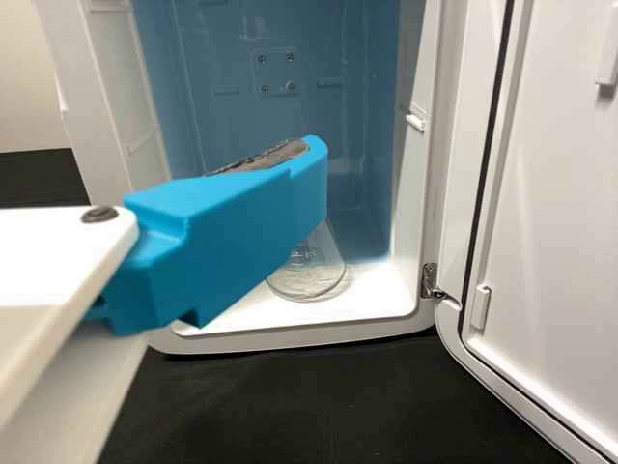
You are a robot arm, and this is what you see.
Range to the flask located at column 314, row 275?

426 millimetres

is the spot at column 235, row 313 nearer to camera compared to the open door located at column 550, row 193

No

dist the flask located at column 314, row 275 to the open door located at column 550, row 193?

237 millimetres

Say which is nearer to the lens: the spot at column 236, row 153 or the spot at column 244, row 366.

The spot at column 244, row 366

